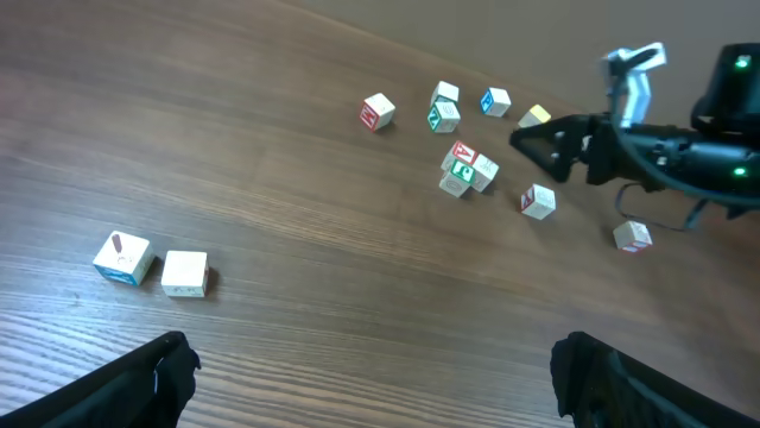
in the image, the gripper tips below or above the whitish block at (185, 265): below
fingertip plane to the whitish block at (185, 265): 7.5 inches
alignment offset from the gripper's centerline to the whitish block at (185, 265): left 6.2 inches / down 4.0 inches
